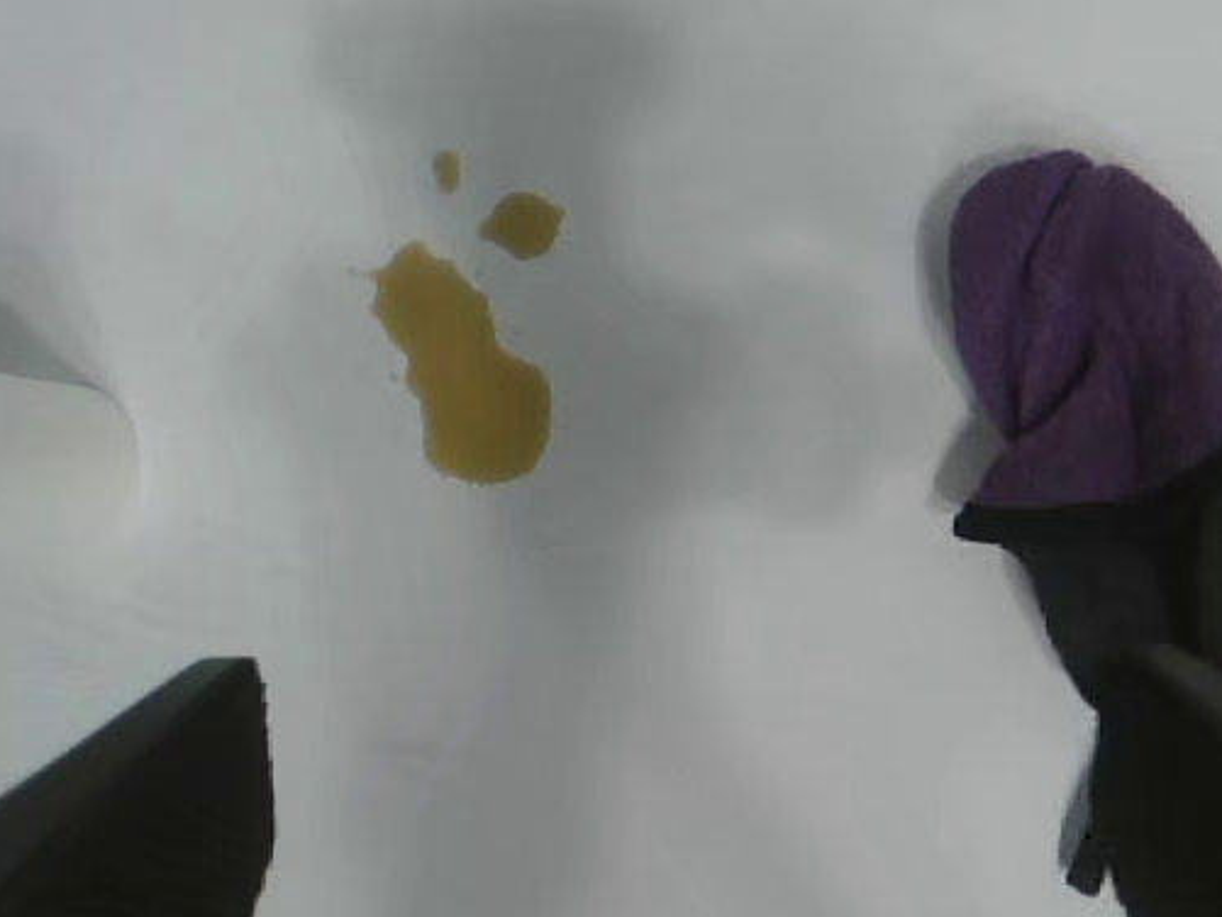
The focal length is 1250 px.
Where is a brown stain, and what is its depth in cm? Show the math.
Location: (486, 401)
Edge pixels: (423, 245), (509, 479)
Span in pixels = √((509 − 423)² + (479 − 245)²) = 249 px
True span ≈ 7.3 cm
Distance from the camera = focal length × true span ÷ span in pixels = 1250 × 7.3 ÷ 249 = 36.6 cm
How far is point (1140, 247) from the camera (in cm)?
26.5
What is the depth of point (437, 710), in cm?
34.6
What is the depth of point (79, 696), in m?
0.38
